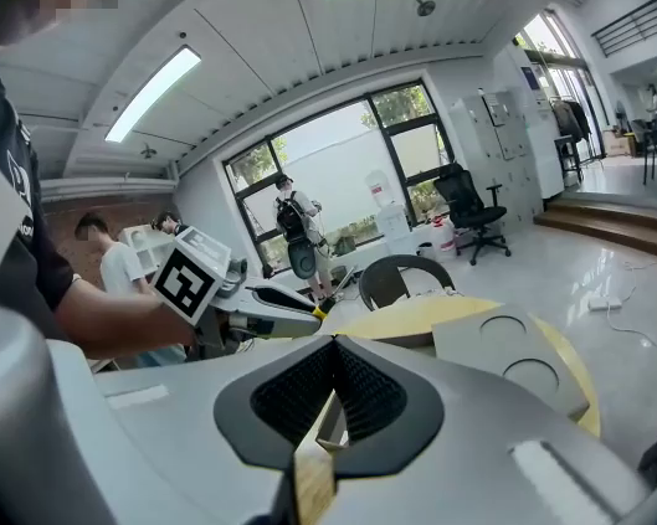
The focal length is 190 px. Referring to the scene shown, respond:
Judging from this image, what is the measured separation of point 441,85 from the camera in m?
1.740

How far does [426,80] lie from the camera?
1.841 m

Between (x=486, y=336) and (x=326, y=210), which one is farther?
(x=326, y=210)

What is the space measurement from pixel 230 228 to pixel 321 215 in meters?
1.470

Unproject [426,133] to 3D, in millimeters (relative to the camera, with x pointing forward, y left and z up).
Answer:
(2288, -1503, 1967)

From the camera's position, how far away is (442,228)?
1.987 meters

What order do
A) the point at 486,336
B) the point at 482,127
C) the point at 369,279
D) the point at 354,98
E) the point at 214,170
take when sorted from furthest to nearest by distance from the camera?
the point at 214,170, the point at 354,98, the point at 482,127, the point at 369,279, the point at 486,336

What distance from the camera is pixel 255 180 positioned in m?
2.825

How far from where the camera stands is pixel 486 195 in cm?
189.4

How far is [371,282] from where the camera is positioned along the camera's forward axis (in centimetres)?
102.0

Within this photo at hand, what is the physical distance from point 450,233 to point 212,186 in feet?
11.555

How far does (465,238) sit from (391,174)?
137.8 centimetres

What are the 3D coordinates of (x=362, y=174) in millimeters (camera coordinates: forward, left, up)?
(2569, -492, 1301)

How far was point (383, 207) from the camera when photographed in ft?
7.129

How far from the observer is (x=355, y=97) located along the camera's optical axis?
2.198m

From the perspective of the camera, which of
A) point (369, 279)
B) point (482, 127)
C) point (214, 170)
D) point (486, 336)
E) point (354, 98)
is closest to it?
point (486, 336)

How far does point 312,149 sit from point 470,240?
8.488ft

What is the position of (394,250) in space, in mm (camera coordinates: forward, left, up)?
(2306, -838, 152)

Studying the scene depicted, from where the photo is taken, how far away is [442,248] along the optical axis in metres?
2.033

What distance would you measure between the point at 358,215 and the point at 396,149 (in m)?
1.175

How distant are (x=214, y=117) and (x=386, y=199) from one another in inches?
102.61

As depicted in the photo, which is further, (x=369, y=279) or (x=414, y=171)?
(x=414, y=171)

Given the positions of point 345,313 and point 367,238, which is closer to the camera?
point 345,313
